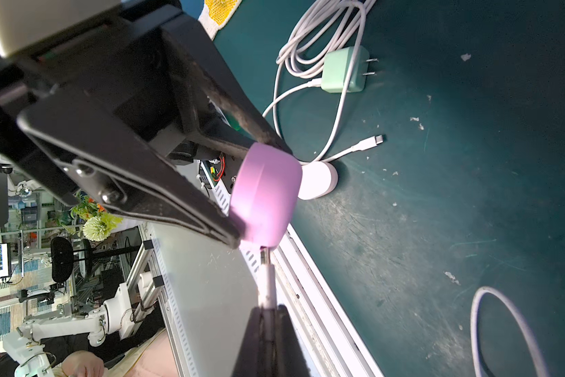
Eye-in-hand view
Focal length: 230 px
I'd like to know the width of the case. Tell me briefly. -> About 2.5 centimeters across.
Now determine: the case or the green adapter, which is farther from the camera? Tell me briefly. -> I'd go with the green adapter.
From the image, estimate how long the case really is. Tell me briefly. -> 4.1 centimeters.
